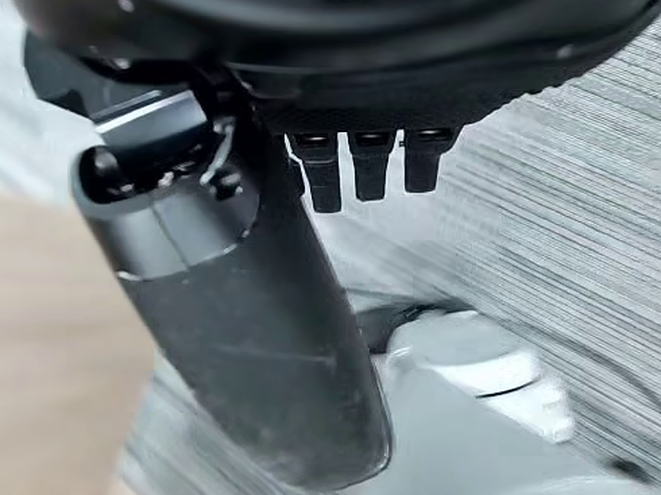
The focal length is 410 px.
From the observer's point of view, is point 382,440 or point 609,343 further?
point 609,343

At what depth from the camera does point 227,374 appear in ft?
0.25

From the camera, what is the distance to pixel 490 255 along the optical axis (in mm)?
557

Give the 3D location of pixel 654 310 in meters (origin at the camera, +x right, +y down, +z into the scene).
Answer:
(0.399, 0.077, 0.508)

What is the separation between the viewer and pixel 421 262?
0.58 meters

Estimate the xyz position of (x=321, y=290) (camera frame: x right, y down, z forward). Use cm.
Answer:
(-0.2, 0.8, 8.0)

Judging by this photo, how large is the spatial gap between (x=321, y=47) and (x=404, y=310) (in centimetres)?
54.8

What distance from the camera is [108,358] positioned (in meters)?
0.49

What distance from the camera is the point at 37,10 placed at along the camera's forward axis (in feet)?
0.15

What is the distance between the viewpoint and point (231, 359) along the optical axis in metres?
0.07

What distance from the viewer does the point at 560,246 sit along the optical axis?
539 mm

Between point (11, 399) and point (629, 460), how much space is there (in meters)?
0.68

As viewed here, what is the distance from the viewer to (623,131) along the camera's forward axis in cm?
53.3

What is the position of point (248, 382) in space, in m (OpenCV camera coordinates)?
(-0.015, 0.025, 0.076)

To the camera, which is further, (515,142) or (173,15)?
(515,142)

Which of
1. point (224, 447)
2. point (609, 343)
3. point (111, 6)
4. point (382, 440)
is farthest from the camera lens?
point (224, 447)

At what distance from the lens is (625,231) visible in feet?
1.72

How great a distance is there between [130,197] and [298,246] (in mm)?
29

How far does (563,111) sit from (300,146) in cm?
56.4

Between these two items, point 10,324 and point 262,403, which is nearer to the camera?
point 262,403

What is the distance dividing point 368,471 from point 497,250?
50.6 cm

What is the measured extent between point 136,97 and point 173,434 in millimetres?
707

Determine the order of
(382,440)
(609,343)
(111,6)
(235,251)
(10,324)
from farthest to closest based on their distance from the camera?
1. (609,343)
2. (10,324)
3. (382,440)
4. (235,251)
5. (111,6)
